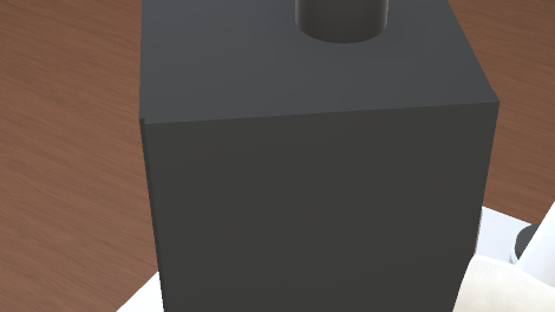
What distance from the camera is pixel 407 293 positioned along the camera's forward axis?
2.230ft

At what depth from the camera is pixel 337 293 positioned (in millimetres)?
672

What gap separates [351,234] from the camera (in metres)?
0.637

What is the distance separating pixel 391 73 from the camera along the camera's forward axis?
60.7 cm

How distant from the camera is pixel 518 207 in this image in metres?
2.527

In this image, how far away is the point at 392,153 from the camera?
1.957 feet

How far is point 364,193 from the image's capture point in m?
0.615

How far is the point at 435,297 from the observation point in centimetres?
68.5
